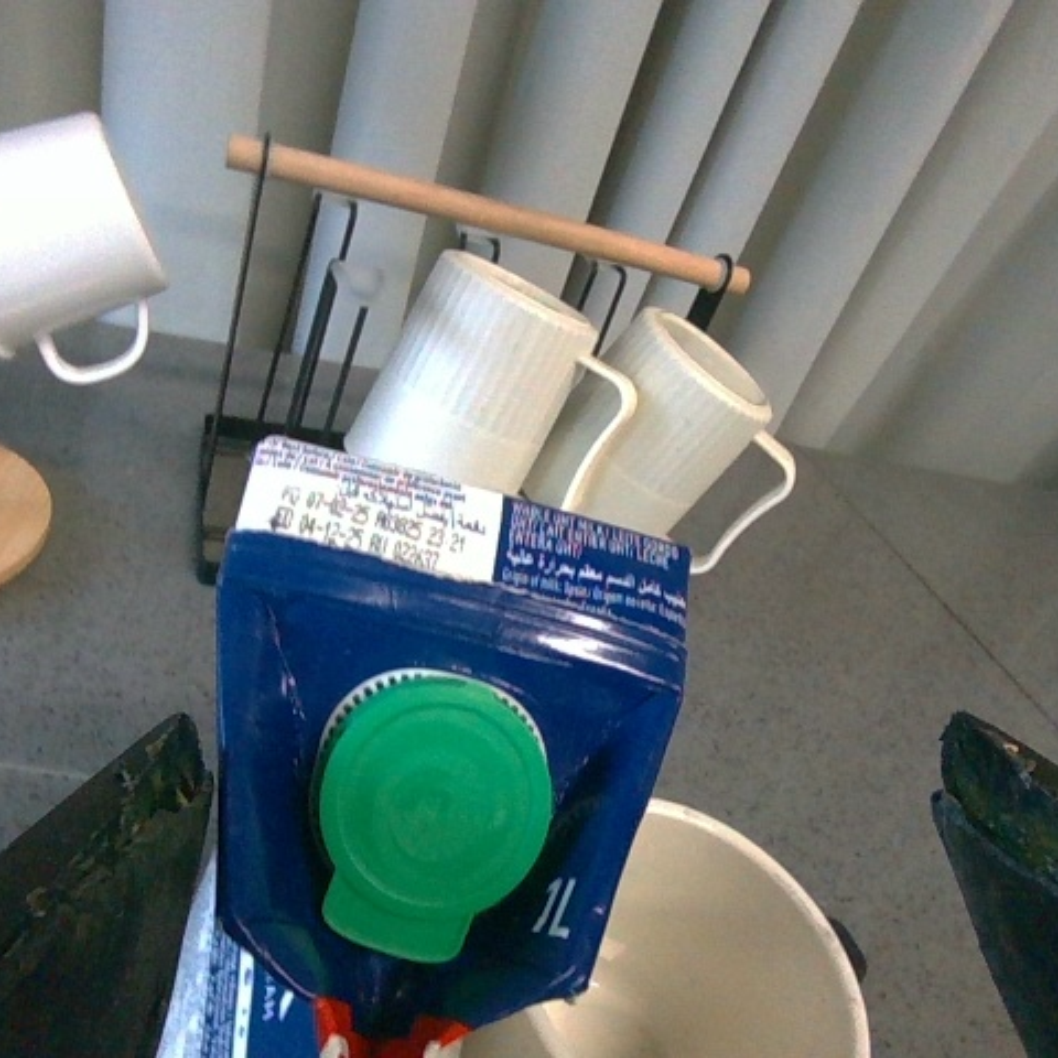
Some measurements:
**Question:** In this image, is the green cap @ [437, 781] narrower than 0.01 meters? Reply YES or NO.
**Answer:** NO.

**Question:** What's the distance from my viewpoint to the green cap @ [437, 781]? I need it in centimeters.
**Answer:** Somewhere near 8.7 centimeters.

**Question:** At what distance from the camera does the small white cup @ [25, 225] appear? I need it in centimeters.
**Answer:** Roughly 28.7 centimeters from the viewpoint.

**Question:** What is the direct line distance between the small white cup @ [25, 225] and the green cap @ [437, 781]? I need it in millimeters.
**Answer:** Roughly 278 millimeters.

